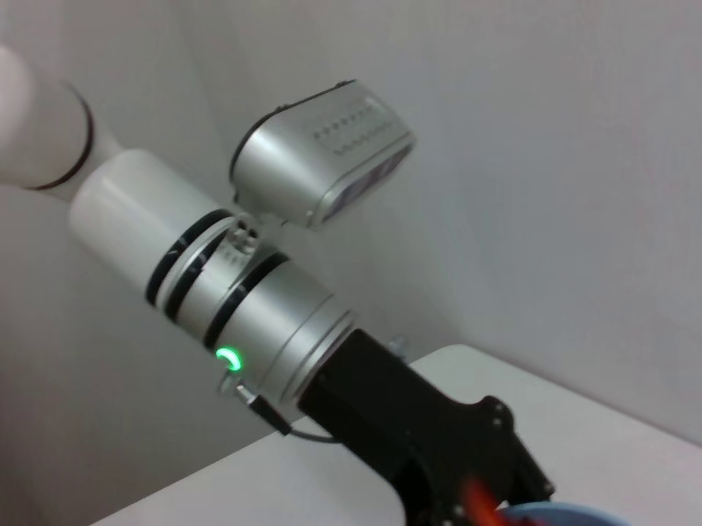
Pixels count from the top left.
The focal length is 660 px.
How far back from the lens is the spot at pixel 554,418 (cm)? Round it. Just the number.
61

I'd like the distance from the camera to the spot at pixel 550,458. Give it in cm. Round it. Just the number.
55

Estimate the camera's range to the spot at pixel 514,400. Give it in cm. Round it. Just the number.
65

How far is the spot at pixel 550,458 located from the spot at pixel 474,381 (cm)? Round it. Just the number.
16

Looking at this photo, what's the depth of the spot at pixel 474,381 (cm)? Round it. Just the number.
70

